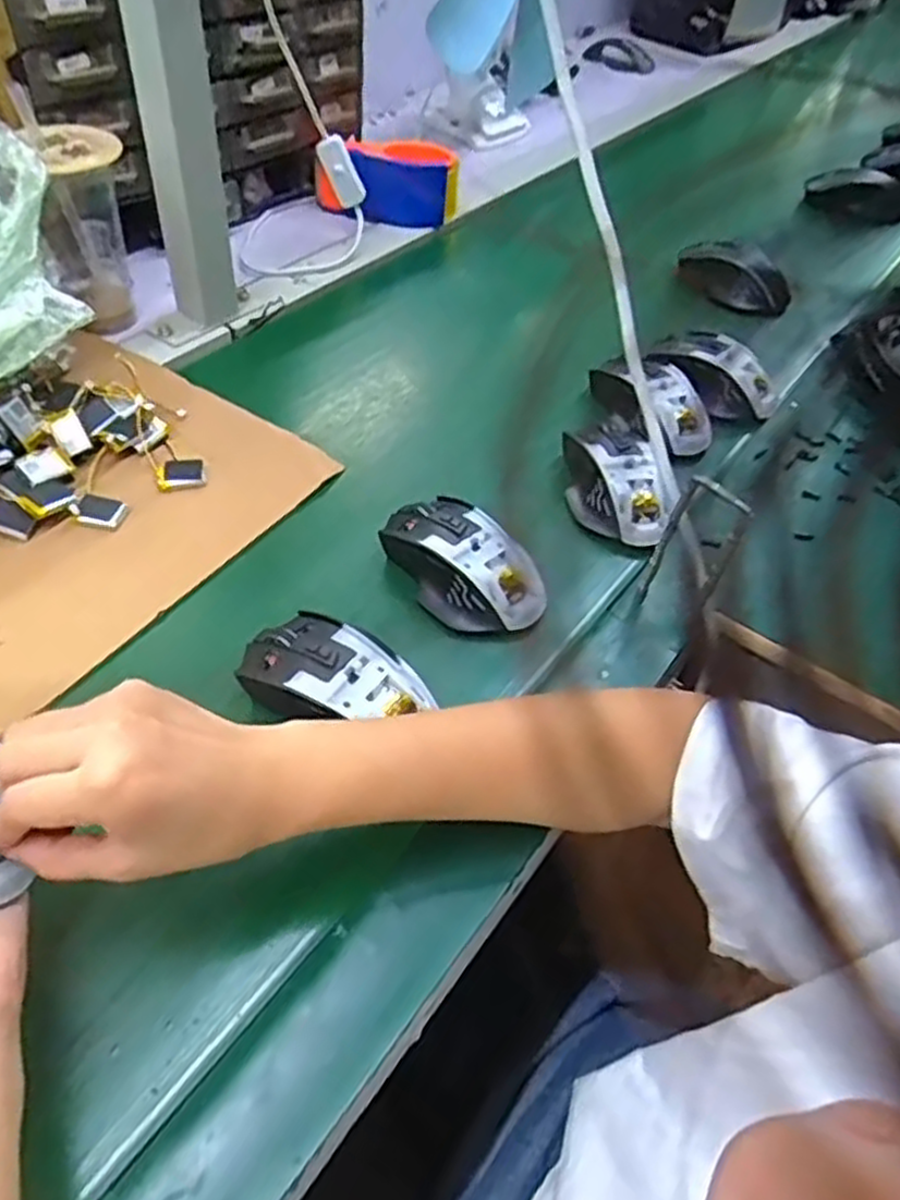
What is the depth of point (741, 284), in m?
0.766
